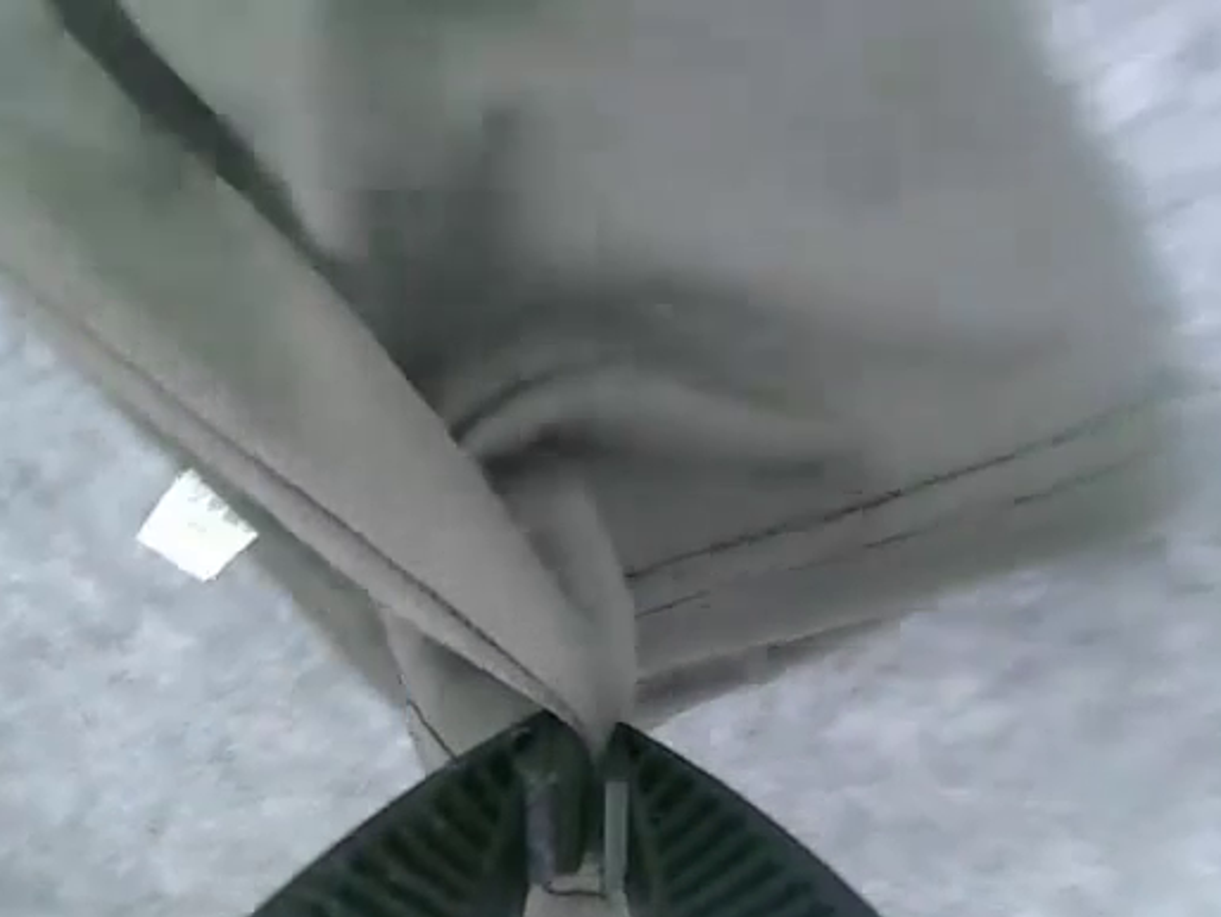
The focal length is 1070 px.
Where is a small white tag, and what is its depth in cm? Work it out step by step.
Pixel: (193, 528)
Endpoints: (159, 499), (225, 564)
Apparent size = √((225 − 159)² + (564 − 499)²) = 93 px
Real size ≈ 1.6 cm
Distance from the camera = focal length × real size / apparent size = 1070 × 1.6 / 93 = 18.4 cm
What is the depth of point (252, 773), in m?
0.218
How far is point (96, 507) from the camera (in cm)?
19.3
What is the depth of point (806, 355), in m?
0.165
